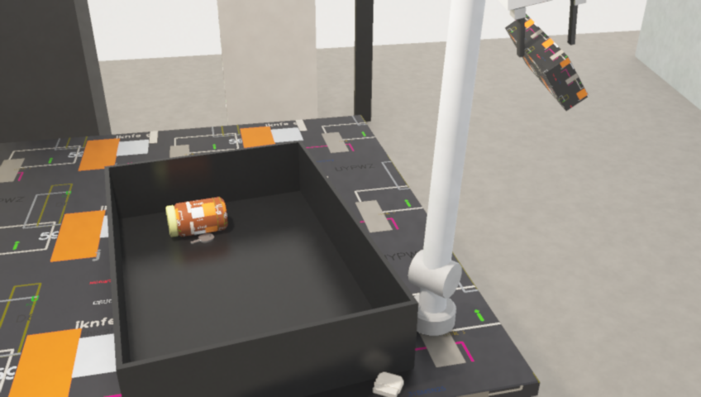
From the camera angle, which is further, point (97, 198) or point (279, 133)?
point (279, 133)

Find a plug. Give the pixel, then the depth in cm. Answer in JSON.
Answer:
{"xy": [388, 385], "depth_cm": 91.9}

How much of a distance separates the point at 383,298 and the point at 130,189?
60.0 cm

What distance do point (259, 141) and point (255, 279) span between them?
2.043 feet

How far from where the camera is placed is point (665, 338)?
2258 mm

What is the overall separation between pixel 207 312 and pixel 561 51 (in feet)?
2.319

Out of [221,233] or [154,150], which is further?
[154,150]

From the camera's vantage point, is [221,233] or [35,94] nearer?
[221,233]

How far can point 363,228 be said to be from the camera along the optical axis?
108.2cm

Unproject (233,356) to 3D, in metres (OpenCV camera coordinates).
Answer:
(-0.150, 0.202, 0.840)

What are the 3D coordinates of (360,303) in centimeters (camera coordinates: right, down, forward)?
(1.7, 17.5, 109.6)

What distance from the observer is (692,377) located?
2.093 meters

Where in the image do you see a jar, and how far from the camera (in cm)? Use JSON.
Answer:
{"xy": [197, 217], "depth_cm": 124.9}

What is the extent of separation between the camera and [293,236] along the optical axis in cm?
128.3

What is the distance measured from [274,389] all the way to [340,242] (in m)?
0.370

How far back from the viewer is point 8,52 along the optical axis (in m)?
2.037

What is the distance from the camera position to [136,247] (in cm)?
124.3

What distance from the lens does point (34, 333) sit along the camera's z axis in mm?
1028

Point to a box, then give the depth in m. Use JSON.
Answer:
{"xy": [550, 64], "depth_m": 1.033}

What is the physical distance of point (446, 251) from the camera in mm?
974
